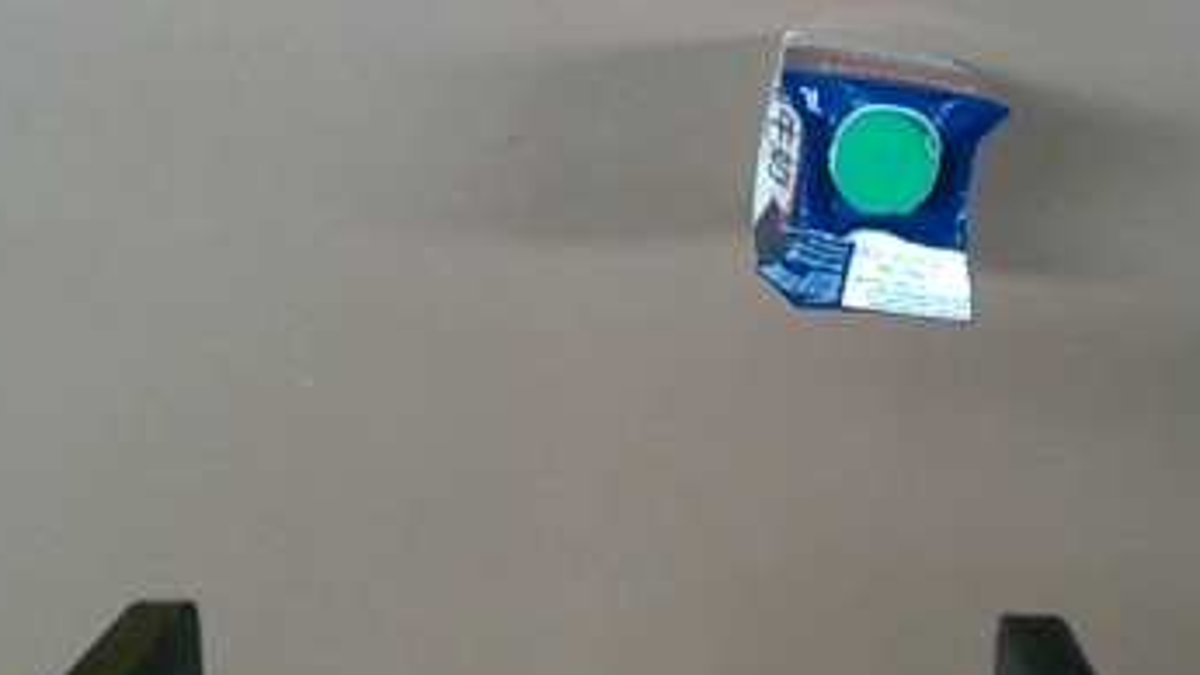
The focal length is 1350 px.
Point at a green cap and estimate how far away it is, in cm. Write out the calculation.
Position in the image: (888, 147)
Edge pixels: (829, 160), (940, 160)
Apparent size = 940 - 829 = 111 px
Real size: about 3.3 cm
Distance = focal length * real size / apparent size = 1350 * 3.3 / 111 = 40.1 cm
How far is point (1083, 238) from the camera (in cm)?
60.9
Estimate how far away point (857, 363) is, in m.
0.63
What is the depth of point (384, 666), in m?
0.67
